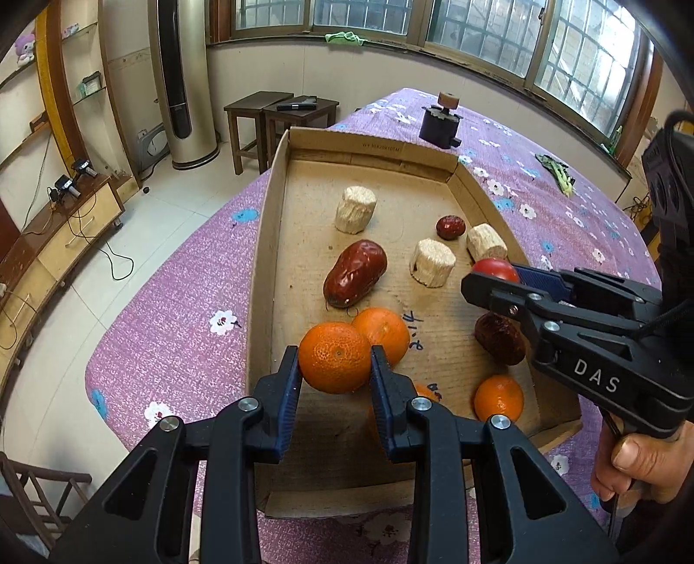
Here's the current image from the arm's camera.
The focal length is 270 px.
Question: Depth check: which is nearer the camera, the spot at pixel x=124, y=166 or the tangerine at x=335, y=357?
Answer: tangerine at x=335, y=357

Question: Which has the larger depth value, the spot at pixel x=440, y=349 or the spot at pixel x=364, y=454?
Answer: spot at pixel x=440, y=349

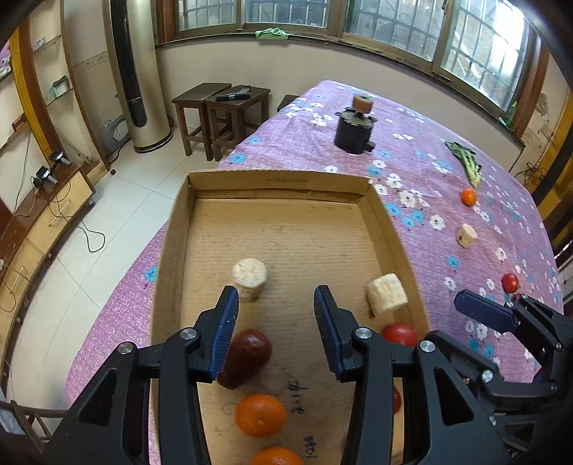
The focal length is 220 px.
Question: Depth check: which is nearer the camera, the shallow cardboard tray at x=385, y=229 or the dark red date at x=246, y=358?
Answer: dark red date

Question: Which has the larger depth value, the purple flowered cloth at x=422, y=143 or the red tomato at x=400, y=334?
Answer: purple flowered cloth

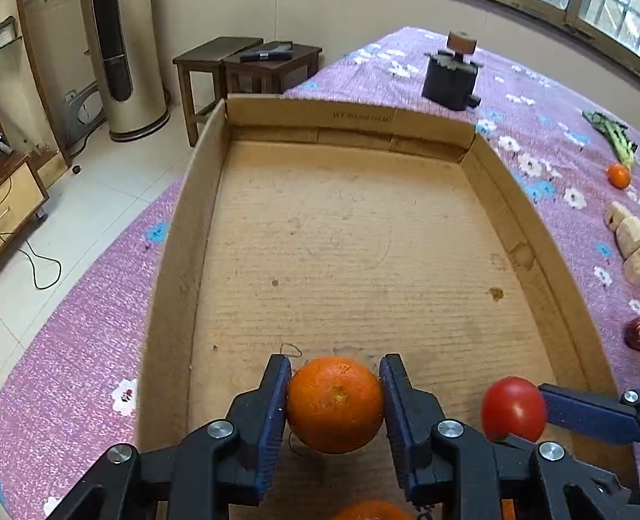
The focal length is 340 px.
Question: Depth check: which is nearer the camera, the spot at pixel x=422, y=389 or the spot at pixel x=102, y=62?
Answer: spot at pixel x=422, y=389

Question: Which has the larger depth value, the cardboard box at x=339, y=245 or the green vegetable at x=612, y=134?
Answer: green vegetable

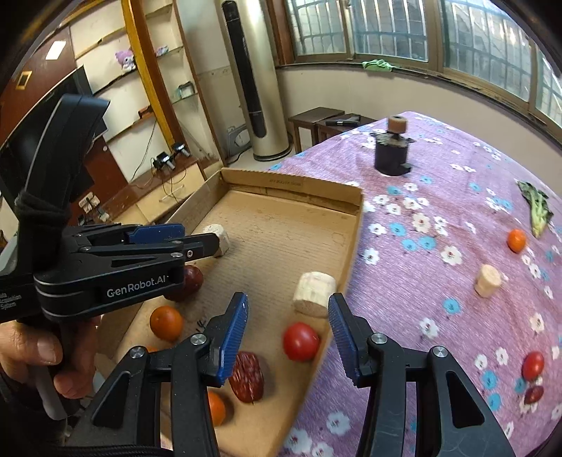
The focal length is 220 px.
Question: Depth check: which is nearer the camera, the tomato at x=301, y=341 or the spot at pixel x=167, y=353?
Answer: spot at pixel x=167, y=353

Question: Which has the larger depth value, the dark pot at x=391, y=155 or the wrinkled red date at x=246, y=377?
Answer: dark pot

